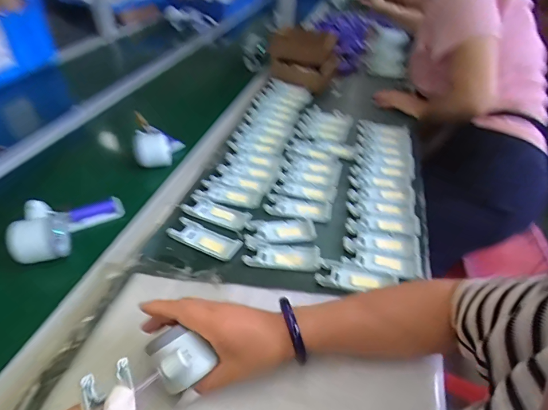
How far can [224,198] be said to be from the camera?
61.1cm

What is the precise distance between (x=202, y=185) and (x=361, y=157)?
0.318 m

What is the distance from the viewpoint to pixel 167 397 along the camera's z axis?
1.085ft

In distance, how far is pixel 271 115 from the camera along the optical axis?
0.849 meters

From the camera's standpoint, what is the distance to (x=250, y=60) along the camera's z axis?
1124mm

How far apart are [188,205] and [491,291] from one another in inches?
17.00

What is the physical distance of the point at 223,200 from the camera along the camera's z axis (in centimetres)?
60.7

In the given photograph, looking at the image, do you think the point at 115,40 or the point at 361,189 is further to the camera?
the point at 115,40

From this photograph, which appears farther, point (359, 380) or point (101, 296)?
point (101, 296)

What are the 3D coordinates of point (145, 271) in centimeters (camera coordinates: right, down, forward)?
(-17.4, 9.0, 48.6)

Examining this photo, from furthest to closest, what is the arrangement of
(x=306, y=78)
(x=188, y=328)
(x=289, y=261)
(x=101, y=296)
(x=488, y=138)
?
(x=306, y=78) → (x=488, y=138) → (x=289, y=261) → (x=101, y=296) → (x=188, y=328)

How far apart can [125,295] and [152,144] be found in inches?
12.35

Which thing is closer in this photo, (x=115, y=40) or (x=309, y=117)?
(x=309, y=117)

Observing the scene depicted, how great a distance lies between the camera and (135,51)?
1.488 m

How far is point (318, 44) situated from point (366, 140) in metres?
0.414

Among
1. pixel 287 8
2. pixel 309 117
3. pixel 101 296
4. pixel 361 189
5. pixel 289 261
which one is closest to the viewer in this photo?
pixel 101 296

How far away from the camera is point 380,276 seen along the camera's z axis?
48.8 centimetres

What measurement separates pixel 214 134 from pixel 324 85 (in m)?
0.405

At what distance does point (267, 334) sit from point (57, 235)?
0.344m

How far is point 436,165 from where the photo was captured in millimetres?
809

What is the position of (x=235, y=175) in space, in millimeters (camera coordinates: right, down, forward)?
(-71, -55, 664)

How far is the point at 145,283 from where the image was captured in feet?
1.511

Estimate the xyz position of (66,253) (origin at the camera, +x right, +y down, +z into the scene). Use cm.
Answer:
(-29.1, 6.8, 50.1)
